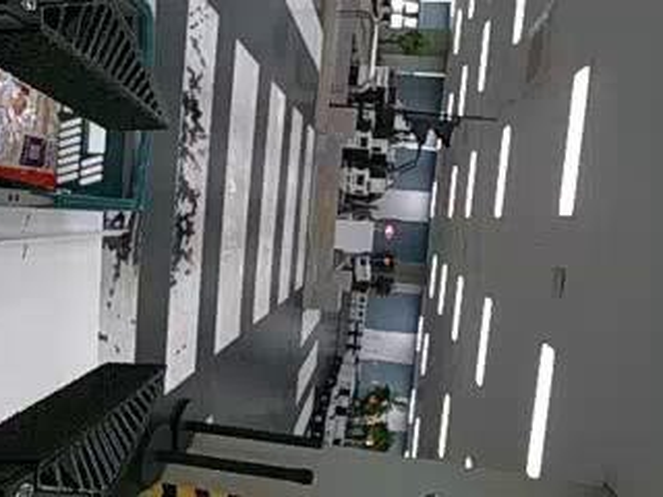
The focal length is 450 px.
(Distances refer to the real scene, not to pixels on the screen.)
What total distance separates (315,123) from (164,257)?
4361 millimetres

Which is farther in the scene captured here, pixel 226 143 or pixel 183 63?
pixel 226 143

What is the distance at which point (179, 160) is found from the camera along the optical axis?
2432mm

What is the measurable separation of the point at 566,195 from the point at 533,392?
1881mm

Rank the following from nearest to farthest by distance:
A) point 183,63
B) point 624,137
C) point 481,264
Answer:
point 183,63, point 624,137, point 481,264

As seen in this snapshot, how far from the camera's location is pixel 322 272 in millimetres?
7308

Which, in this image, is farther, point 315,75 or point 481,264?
point 481,264

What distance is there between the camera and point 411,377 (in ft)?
48.655

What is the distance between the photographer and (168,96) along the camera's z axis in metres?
2.259

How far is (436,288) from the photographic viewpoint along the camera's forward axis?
12.095 m

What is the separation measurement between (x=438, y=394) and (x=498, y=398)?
4.291m

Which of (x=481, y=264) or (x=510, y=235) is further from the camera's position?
(x=481, y=264)

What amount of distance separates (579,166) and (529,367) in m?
2.012

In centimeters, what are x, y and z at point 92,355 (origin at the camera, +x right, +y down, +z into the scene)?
(-34.5, 15.4, 64.2)

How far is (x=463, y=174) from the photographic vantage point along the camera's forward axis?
9558 millimetres

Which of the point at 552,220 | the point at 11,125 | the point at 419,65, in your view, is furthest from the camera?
the point at 419,65

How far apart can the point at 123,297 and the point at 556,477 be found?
3.541 metres

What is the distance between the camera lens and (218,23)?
2.756 metres

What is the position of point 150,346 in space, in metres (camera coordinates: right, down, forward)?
(-0.944, 0.513, 2.327)

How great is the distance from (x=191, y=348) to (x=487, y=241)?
17.068 ft

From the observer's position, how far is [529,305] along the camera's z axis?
15.319 feet

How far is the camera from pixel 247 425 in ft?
14.346

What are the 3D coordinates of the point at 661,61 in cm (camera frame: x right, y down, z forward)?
(201.2, -114.4, 272.2)
